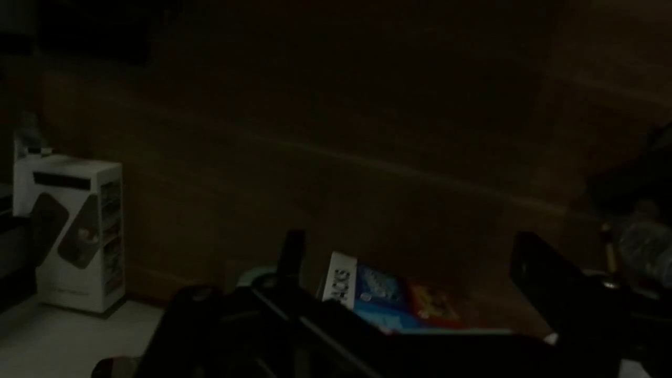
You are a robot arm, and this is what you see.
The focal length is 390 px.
the point at x=286, y=221 depth (from camera) (inches) = 24
dist the point at x=405, y=281 to the point at x=375, y=100 (inches) = 11
estimated 3D distance, the point at x=115, y=347 to the point at x=114, y=105 (inches) = 15
the point at x=375, y=100 z distance from camera (inches) = 21
distance camera to the point at x=423, y=269 (inches) = 24
camera depth of the point at x=405, y=281 (inches) = 24
3D dist the point at x=61, y=236 to the point at x=423, y=269 (inches) = 22
